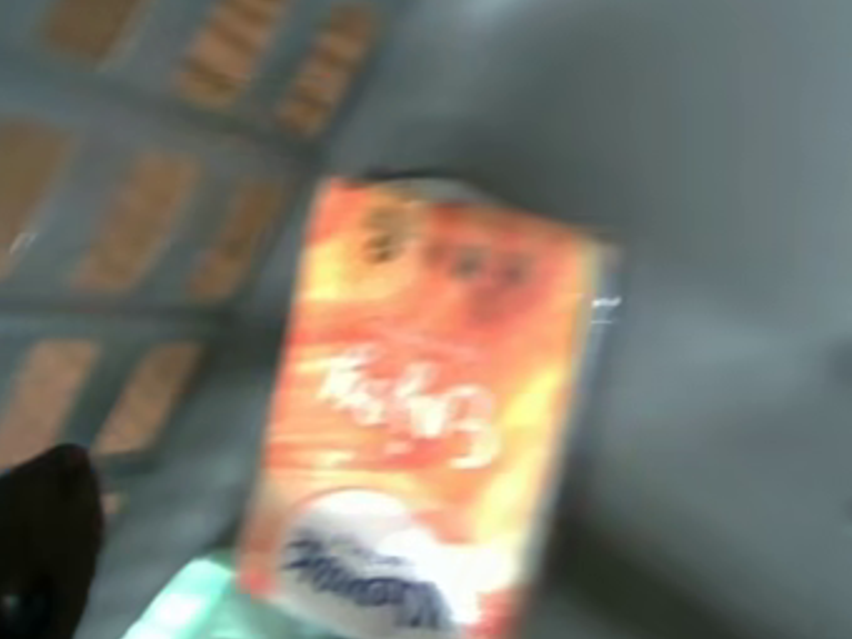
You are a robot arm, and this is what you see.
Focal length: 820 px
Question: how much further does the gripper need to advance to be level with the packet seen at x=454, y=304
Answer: Estimated 46 millimeters.

